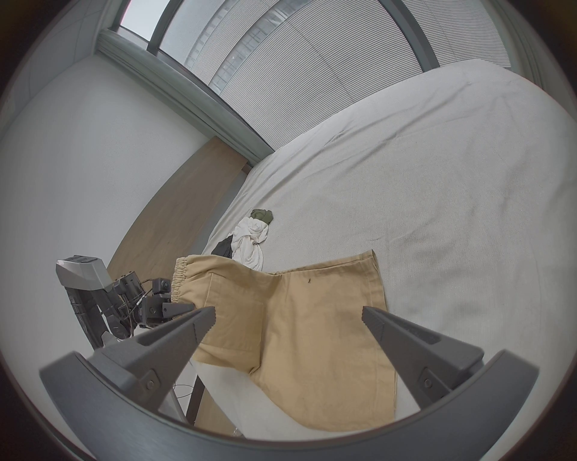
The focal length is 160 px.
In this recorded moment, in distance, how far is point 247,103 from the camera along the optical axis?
3.321 feet

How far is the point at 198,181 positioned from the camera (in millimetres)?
1028

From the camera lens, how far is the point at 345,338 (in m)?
0.195

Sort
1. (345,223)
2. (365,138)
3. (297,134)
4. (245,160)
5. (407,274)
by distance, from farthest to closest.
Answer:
1. (245,160)
2. (297,134)
3. (365,138)
4. (345,223)
5. (407,274)

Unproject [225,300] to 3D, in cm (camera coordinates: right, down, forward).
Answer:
(-11.0, 12.3, 25.2)

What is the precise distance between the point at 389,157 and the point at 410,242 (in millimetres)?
241

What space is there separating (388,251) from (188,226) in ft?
3.547

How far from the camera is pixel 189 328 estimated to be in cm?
6.2

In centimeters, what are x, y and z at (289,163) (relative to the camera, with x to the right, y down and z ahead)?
(1.1, -35.7, 77.5)

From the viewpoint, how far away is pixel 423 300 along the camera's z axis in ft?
0.495

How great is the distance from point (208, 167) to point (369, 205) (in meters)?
1.214

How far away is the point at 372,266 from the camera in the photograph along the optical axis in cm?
21.7

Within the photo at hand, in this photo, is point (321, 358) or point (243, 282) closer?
point (321, 358)

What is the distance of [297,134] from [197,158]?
2.672ft

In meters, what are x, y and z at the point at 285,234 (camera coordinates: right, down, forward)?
(-0.005, 0.009, 0.450)

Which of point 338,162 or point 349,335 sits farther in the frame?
point 338,162

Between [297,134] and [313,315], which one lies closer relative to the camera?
[313,315]

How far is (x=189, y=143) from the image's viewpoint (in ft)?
3.521

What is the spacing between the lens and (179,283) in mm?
239

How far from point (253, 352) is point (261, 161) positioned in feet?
4.426

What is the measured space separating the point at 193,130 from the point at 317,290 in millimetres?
1601

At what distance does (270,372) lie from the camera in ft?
0.763

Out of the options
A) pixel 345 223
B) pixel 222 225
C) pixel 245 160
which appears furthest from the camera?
pixel 245 160
